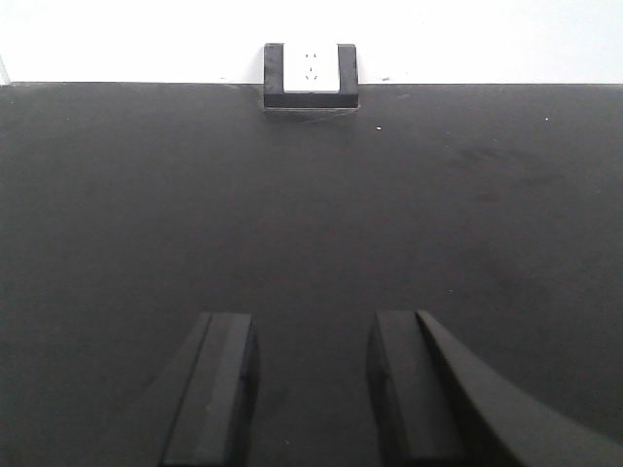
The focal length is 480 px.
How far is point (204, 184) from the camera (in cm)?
57.8
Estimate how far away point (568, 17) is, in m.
0.741
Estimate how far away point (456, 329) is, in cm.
41.7
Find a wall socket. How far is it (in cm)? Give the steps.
Location: (310, 63)
Edges: (283, 68), (339, 68)
Size in the image = 339 − 283 = 56 px
Real size ≈ 8.4 cm
Distance = focal length × real size ÷ size in the image = 480 × 8.4 ÷ 56 = 72.0 cm
